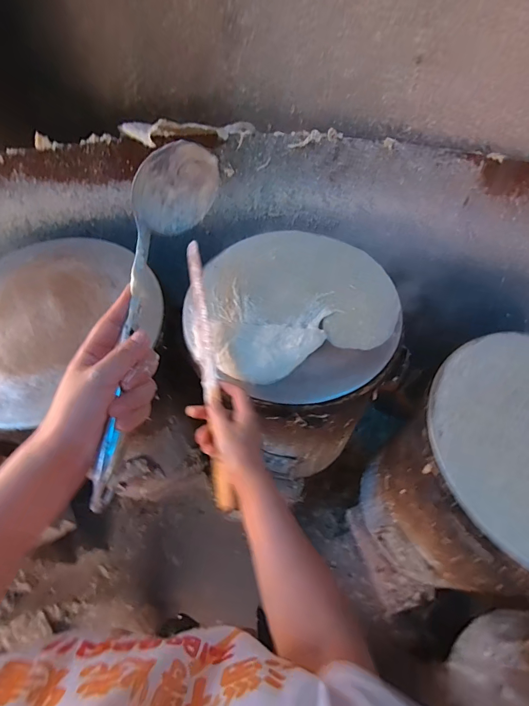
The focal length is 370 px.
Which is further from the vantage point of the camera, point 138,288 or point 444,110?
point 444,110

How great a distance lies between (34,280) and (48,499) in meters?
0.50

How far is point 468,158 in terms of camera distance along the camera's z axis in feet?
2.24

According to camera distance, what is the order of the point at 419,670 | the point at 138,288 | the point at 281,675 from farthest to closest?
the point at 419,670, the point at 138,288, the point at 281,675

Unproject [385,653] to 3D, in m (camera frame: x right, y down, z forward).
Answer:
(0.346, 0.856, 1.051)

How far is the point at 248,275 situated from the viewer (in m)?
0.69

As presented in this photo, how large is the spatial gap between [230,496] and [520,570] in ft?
1.24

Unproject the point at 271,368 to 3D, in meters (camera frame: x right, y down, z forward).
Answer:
(0.011, 0.024, 0.573)

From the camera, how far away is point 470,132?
28.47 inches

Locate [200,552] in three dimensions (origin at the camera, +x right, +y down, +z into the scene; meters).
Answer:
(-0.224, 0.692, 1.282)

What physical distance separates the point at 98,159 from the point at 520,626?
1.24 meters

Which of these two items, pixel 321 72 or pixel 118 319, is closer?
pixel 118 319

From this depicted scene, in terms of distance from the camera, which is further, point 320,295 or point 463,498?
point 320,295

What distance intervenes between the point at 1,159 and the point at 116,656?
776 millimetres

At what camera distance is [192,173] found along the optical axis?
378mm

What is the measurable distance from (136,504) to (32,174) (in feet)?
3.51

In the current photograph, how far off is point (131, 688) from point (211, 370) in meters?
0.35

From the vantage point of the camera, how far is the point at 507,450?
52.5cm

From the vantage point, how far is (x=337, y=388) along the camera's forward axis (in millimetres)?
573

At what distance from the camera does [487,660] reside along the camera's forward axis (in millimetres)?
704

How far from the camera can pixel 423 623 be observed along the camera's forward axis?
1144mm

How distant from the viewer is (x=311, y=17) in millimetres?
704

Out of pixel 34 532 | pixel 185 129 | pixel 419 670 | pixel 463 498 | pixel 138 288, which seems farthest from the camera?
pixel 419 670
